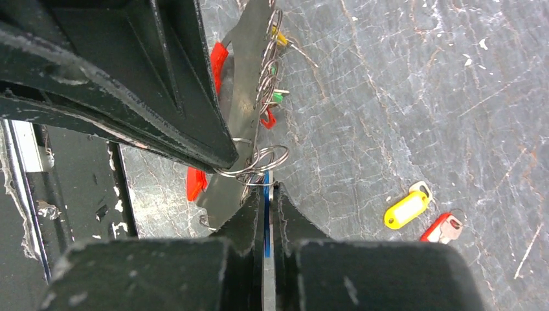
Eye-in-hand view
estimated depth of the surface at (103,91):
8.3 cm
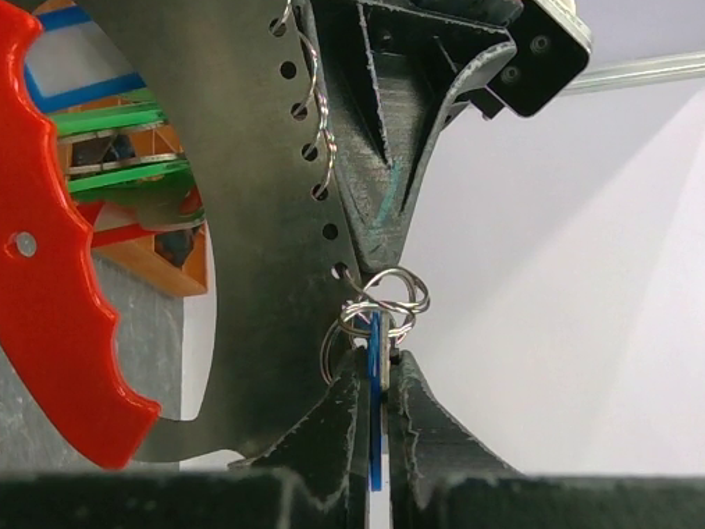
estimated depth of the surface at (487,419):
80.7 cm
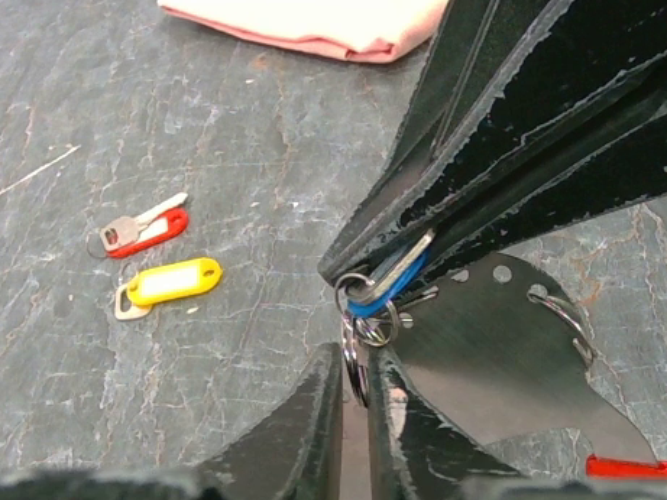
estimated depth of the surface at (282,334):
28.6 cm
